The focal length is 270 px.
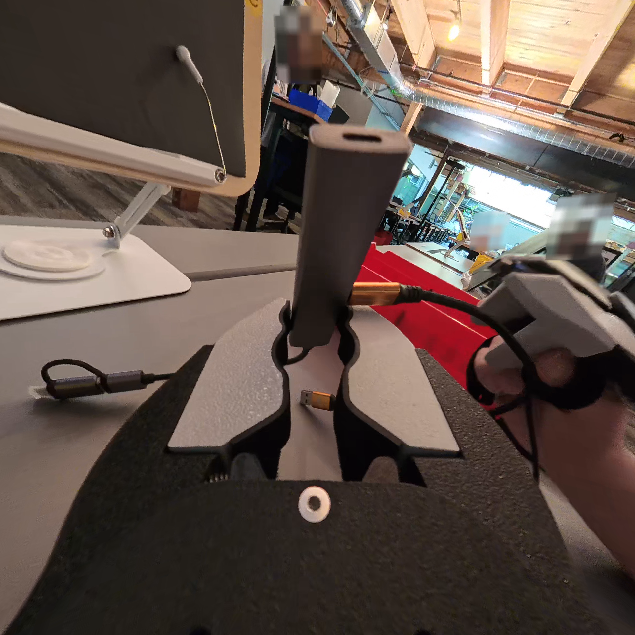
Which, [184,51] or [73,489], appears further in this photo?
[184,51]

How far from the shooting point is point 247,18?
0.865 feet

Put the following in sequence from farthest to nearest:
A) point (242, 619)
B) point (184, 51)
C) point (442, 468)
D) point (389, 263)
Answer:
1. point (389, 263)
2. point (184, 51)
3. point (442, 468)
4. point (242, 619)

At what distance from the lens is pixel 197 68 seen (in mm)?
232

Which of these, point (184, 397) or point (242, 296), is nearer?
point (184, 397)

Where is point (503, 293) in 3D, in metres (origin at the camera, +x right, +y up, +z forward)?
(0.115, 0.015, 0.164)

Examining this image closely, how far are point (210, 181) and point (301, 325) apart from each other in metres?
0.205

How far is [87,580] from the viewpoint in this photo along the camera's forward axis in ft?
0.133

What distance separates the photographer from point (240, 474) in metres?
0.057

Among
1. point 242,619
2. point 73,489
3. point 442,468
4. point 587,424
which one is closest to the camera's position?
point 242,619

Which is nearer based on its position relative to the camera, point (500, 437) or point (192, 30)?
point (500, 437)

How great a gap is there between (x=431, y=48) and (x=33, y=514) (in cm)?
703.0

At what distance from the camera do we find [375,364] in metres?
0.087

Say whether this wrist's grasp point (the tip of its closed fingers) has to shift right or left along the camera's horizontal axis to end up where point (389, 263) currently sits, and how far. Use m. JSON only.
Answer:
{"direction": "right", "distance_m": 0.142}

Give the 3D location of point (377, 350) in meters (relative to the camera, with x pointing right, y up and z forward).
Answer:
(0.021, -0.012, 0.092)

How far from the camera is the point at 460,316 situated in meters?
0.463

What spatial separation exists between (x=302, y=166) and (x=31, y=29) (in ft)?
10.203

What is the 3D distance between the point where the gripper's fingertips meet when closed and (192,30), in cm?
26.5

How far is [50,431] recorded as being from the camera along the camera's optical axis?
154mm

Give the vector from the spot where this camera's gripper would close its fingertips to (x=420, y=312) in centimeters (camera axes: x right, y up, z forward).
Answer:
(12.2, -0.2, 17.1)

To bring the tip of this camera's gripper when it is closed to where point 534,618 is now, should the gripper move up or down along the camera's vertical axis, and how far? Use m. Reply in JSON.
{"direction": "down", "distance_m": 0.051}

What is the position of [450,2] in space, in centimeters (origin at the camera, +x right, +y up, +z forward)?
(189.6, 447.6, 378.6)

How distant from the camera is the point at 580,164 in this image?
4636 mm

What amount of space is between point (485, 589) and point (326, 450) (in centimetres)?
18.9

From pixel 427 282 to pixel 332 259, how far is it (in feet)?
1.492

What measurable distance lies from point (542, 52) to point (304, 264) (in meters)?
6.325

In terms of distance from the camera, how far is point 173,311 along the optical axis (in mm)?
284
